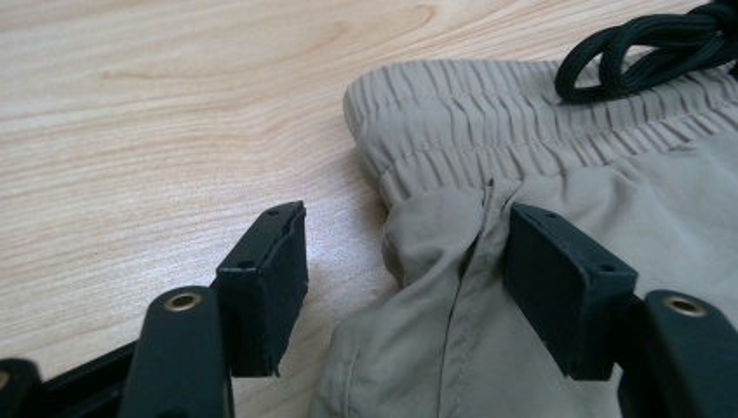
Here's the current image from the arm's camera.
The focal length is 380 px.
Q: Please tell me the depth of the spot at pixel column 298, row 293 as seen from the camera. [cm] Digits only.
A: 8.9
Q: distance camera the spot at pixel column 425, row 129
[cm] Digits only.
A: 11.5
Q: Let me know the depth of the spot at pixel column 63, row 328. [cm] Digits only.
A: 10.5
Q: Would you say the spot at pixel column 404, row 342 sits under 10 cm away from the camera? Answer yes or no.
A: yes
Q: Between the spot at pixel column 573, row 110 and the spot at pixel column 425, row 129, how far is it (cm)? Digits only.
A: 6.4
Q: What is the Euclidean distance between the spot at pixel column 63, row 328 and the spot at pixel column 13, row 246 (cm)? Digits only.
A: 3.3
